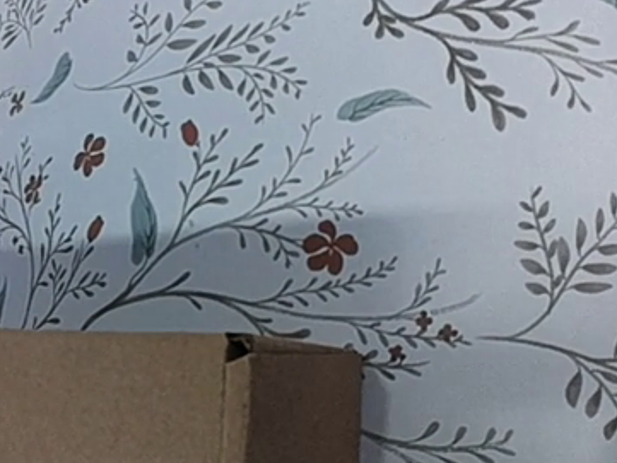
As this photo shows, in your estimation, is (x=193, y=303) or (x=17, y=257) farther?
(x=17, y=257)

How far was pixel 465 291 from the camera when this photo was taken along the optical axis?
129 mm

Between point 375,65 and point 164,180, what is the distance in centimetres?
7.5

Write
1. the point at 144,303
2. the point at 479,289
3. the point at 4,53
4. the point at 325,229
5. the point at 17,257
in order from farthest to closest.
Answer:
the point at 4,53, the point at 17,257, the point at 144,303, the point at 325,229, the point at 479,289

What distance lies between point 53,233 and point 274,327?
10.4 cm

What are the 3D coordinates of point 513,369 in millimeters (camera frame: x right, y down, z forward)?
(46, 29, 120)

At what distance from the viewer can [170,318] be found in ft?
0.55

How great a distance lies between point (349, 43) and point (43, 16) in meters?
0.17

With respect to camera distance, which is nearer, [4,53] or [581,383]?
[581,383]

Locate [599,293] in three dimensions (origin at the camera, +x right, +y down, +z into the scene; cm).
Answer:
(6.3, 1.2, 11.5)

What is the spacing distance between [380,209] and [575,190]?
47mm

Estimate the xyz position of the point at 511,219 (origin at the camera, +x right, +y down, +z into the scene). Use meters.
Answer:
(0.046, -0.003, 0.127)

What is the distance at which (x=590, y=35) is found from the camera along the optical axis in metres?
0.12

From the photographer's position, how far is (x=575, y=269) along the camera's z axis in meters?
0.12

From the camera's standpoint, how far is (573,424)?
112 mm

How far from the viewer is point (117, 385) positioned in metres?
0.11

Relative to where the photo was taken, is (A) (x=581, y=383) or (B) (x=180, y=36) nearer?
(A) (x=581, y=383)

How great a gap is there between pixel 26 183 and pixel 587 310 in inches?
8.14

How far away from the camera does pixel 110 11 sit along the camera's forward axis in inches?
8.39

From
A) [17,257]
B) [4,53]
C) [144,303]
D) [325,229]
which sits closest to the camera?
[325,229]

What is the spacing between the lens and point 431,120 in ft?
0.46

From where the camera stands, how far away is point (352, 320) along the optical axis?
141 mm

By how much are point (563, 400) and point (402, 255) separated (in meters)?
0.05
